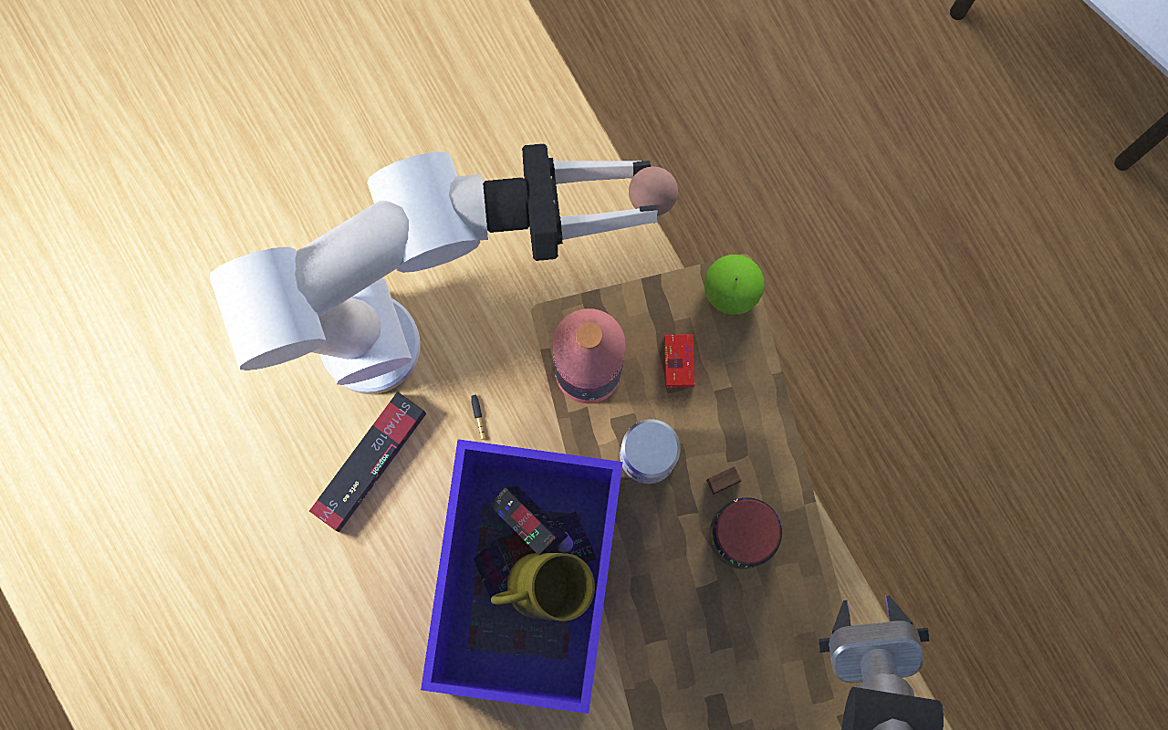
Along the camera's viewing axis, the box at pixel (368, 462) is 2.52 m out.
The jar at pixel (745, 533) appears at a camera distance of 2.45 m.
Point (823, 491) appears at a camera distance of 3.24 m.
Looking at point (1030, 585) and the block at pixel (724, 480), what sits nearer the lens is the block at pixel (724, 480).
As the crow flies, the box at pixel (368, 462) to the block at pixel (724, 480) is 0.46 m.
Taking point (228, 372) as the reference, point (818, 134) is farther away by 0.75 m.
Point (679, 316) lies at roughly 2.59 m from the camera.
